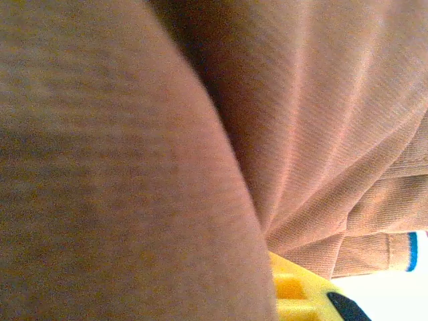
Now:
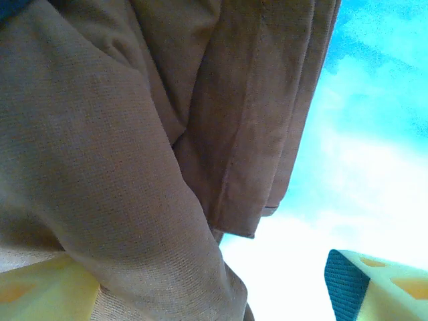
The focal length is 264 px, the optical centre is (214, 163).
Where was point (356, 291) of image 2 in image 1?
on the gripper
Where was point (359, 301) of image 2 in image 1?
on the gripper
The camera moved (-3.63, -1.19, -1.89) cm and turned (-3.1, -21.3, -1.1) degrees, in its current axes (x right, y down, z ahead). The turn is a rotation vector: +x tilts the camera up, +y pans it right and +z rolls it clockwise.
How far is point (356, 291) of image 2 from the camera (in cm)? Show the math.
In image 1: it moves with the camera, so can't triangulate
Depth ~ 7.6 cm
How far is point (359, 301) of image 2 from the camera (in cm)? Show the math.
In image 1: it moves with the camera, so can't triangulate
Depth ~ 7.4 cm
